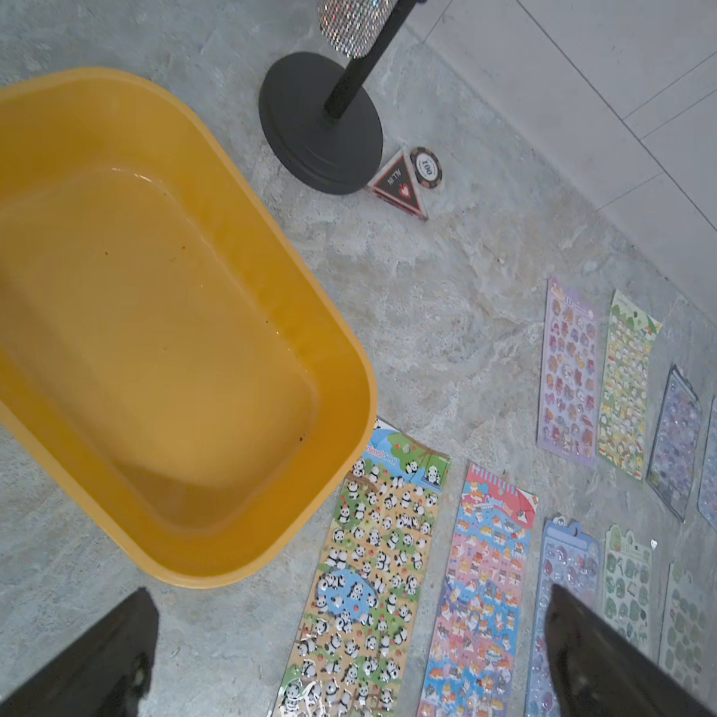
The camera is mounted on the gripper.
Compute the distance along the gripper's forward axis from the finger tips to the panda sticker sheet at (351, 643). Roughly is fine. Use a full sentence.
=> Depth-wise, along the approach, the panda sticker sheet at (351, 643) lies in front of the fingers by 11 cm.
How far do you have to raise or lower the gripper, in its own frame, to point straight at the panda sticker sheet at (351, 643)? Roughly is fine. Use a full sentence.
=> The up/down offset of the panda sticker sheet at (351, 643) from the tool axis, in the gripper frame, is 20 cm down.
